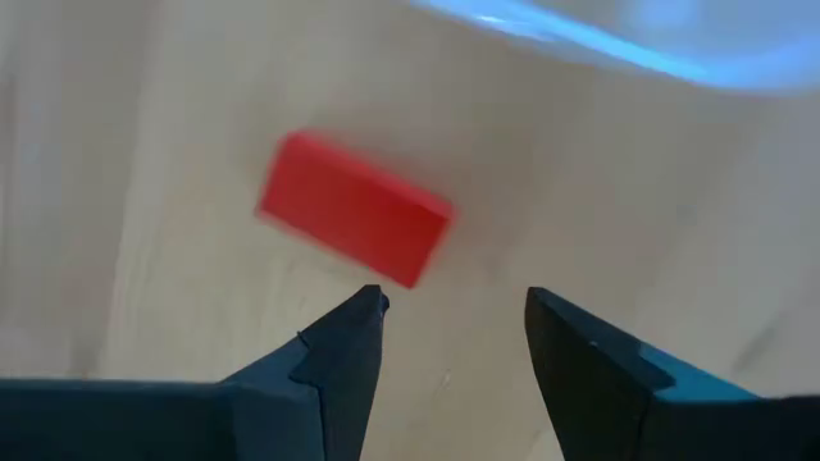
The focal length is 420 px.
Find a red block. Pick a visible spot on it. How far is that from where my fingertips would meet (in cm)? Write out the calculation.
Where the fingertips would meet: pixel (451, 307), depth ≈ 11.0 cm
Red block: pixel (355, 209), depth ≈ 13.9 cm
Forward = object depth - fingertip depth = 13.9 - 11.0 = 2.9 cm
Right of the fingertips ≈ -2.9 cm
Down from the fingertips ≈ -2.8 cm
Total distance = √(forward² + right² + down²) = √(2.9² + (-2.9)² + (-2.8)²) = 5.0 cm
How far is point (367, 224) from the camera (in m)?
0.140
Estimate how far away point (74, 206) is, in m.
0.160
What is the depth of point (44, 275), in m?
0.171
